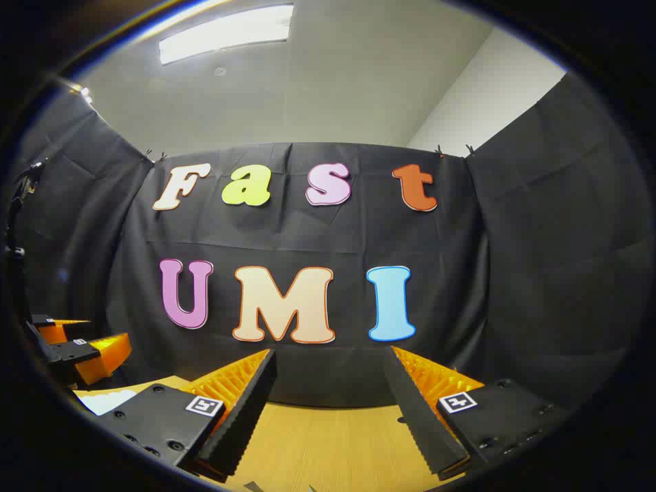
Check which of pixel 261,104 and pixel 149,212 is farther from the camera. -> pixel 261,104
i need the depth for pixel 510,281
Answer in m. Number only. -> 0.640
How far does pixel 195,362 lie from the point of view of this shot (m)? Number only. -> 0.593
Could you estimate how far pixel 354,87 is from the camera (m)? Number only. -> 1.452
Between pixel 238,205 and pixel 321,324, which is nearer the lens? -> pixel 321,324
